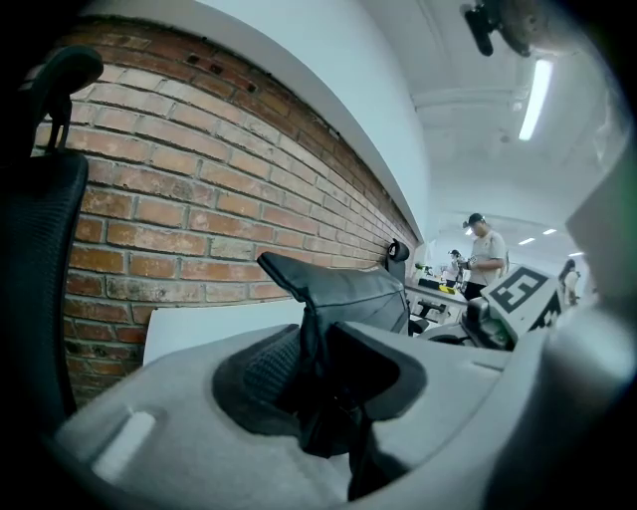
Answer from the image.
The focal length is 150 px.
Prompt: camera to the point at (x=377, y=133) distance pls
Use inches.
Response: Roughly 20.5 inches from the viewpoint.

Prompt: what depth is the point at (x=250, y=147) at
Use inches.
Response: Estimated at 13.1 inches.

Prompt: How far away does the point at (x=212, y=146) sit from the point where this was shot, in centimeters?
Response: The point at (x=212, y=146) sits about 26.7 centimeters away.

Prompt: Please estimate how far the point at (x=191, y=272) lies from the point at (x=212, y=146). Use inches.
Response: ~11.9 inches

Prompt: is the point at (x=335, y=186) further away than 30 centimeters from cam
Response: yes

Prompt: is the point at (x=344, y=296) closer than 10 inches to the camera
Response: yes

